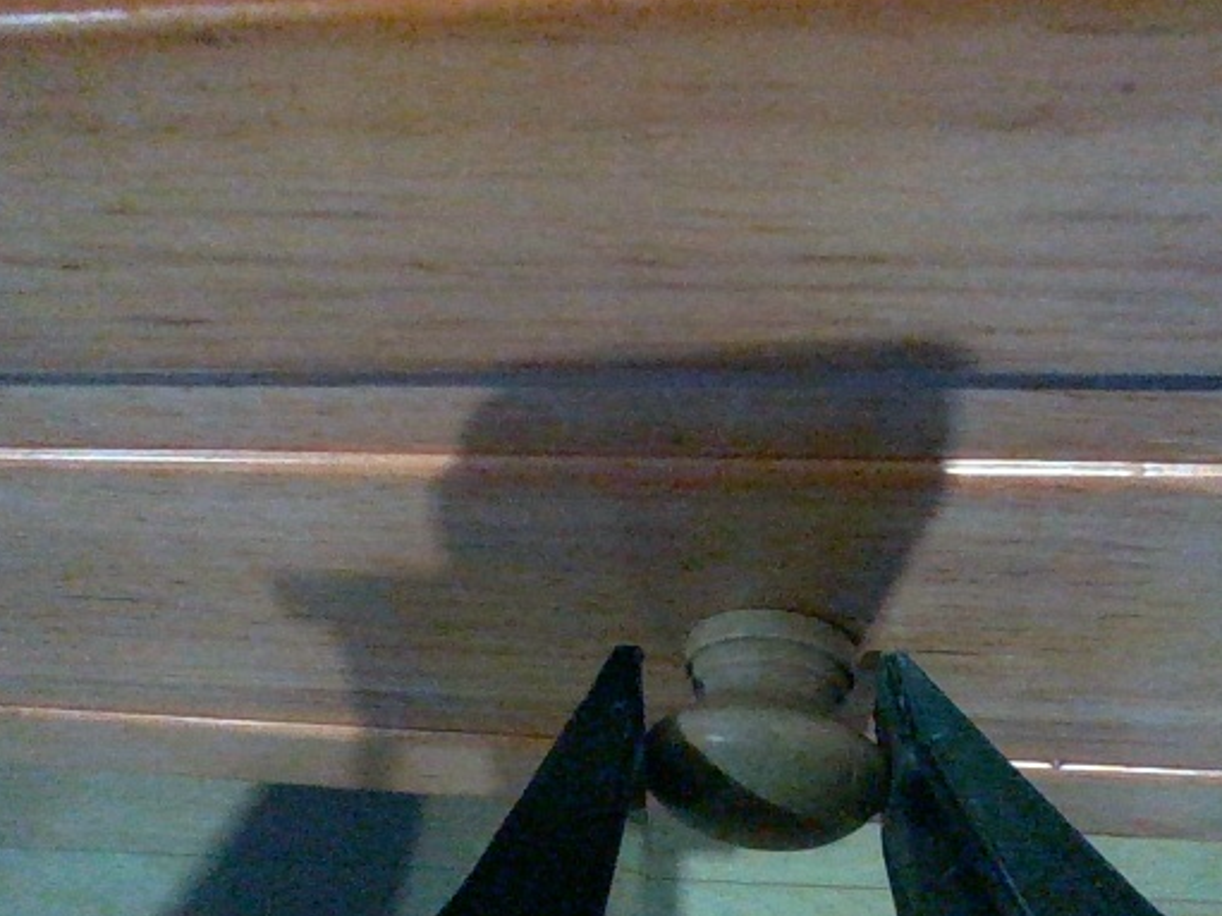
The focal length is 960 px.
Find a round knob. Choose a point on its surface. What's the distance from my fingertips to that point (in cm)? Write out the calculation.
Where the fingertips would meet: pixel (754, 688), depth ≈ 10.2 cm
Round knob: pixel (766, 771), depth ≈ 8.8 cm
Ahead = object depth - fingertip depth = 8.8 - 10.2 = -1.4 cm
Right of the fingertips ≈ 0.0 cm
Down from the fingertips ≈ 0.5 cm
Distance = sqrt(ahead^2 + right^2 + down^2) = sqrt((-1.4)^2 + 0.0^2 + 0.5^2) = 1.5 cm
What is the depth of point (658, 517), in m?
0.090
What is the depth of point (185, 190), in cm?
6.1
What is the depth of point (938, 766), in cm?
8.0
